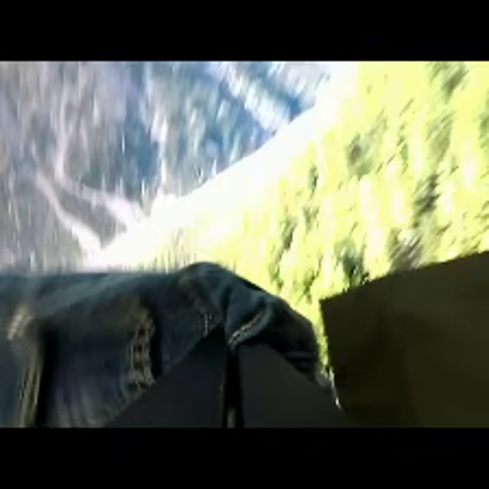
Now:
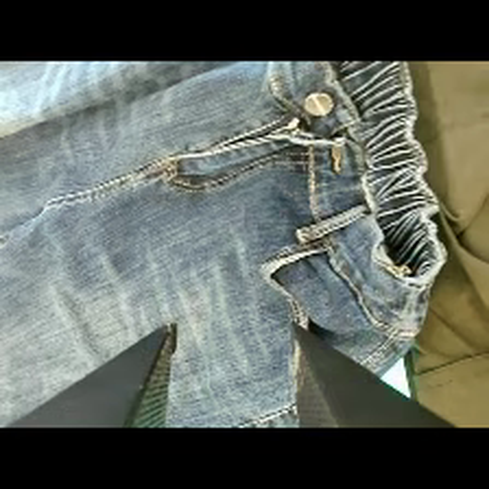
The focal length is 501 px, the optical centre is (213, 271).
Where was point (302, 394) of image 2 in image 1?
on the gripper
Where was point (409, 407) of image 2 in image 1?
on the gripper
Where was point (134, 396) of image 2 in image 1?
on the gripper
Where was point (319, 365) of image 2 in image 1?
on the gripper
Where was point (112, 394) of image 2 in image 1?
on the gripper
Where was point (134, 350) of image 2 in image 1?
on the gripper
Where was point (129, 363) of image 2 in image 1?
on the gripper
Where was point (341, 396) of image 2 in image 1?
on the gripper
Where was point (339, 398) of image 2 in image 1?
on the gripper
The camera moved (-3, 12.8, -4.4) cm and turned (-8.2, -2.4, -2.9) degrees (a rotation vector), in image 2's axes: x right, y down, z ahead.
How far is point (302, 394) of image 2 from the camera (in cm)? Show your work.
In image 1: it moves with the camera, so can't triangulate
Depth by eye ≈ 15.0 cm
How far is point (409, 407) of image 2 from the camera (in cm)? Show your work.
In image 1: it moves with the camera, so can't triangulate
Depth by eye ≈ 10.8 cm
